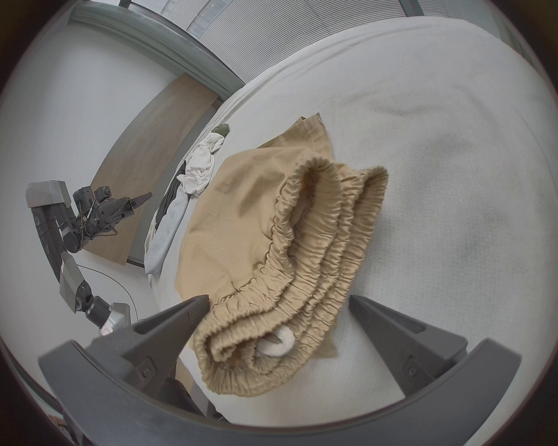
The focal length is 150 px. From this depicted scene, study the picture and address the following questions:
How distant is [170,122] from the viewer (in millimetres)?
806

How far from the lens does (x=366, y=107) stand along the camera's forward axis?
12.9 centimetres

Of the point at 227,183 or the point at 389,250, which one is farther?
the point at 227,183

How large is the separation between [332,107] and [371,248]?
18.9 cm

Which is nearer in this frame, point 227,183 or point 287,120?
point 227,183

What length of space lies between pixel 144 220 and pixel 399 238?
1.118 meters

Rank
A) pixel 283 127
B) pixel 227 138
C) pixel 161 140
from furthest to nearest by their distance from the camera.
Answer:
pixel 161 140 > pixel 227 138 > pixel 283 127

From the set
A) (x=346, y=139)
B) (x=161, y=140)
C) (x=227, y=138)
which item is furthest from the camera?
(x=161, y=140)

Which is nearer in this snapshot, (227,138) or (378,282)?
(378,282)

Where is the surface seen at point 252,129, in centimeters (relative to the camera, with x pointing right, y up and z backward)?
(-6.0, 21.6, -31.0)

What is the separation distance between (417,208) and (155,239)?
637mm

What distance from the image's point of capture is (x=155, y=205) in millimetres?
793

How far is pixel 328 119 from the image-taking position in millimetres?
161

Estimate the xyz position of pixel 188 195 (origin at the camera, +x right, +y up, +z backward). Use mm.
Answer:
(-274, 87, -413)

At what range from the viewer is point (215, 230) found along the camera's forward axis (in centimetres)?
16.7

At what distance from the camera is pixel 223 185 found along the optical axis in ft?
0.577

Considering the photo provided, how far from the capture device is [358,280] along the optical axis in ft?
0.281

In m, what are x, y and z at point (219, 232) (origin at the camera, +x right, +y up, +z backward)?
(-0.067, -0.009, -0.164)

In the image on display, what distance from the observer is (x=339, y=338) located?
0.077 metres

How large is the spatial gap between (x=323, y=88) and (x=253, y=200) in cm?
24.2

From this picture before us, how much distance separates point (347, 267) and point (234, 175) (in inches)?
5.97

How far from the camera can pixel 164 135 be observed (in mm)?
792

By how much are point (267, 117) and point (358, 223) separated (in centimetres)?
31.5
